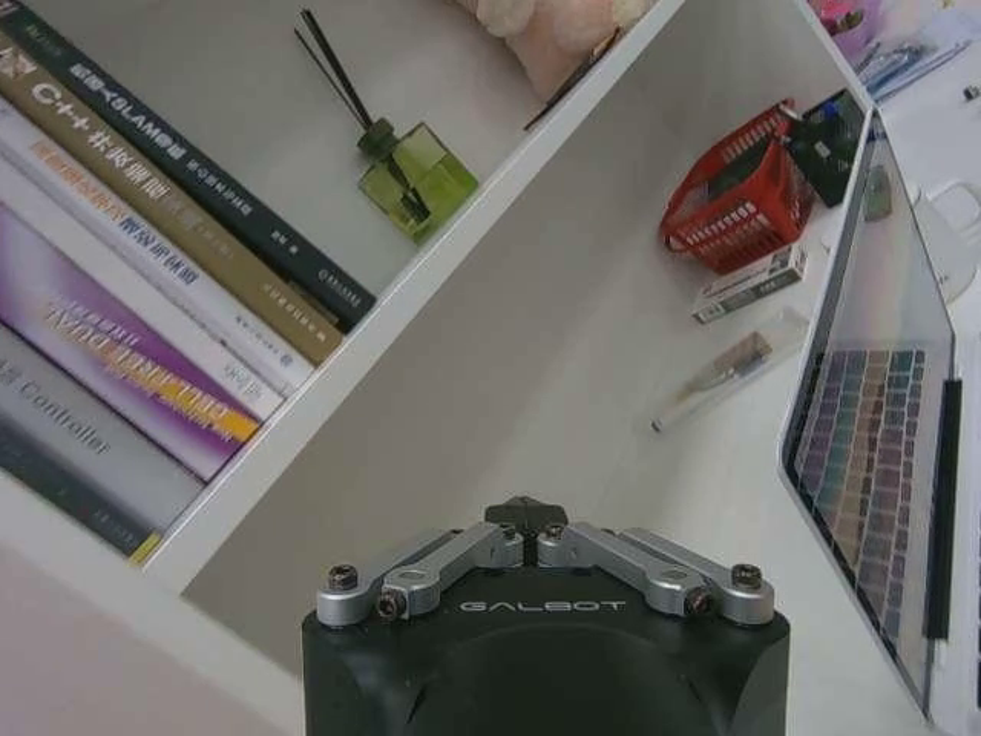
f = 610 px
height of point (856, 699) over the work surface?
0 mm.

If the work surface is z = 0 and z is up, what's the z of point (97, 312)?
446 mm.

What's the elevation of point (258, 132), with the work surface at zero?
528 mm.

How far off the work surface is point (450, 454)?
184 mm.

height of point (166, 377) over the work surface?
399 mm.

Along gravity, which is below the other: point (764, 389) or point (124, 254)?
Point (764, 389).

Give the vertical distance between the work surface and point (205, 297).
415 mm.

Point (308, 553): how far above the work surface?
240 mm.

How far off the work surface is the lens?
360 mm.

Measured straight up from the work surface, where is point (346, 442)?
273 mm.

